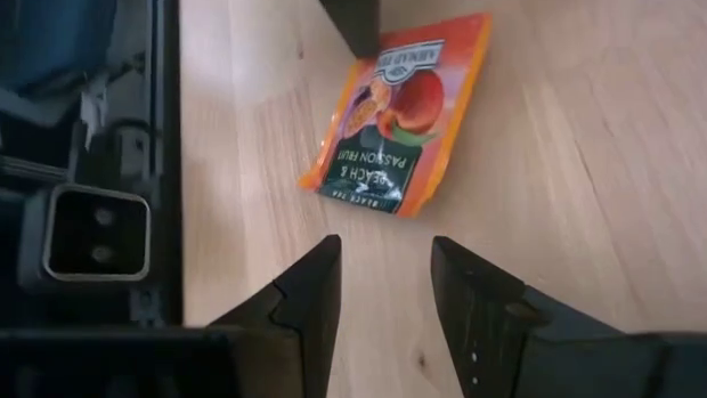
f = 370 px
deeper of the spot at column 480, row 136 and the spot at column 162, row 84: The spot at column 162, row 84
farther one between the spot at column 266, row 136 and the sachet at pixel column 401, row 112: The spot at column 266, row 136
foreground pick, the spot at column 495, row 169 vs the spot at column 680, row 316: The spot at column 680, row 316
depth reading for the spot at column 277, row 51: 19.1 cm
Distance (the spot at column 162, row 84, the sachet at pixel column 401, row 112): 17.3 cm
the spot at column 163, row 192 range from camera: 21.0 cm
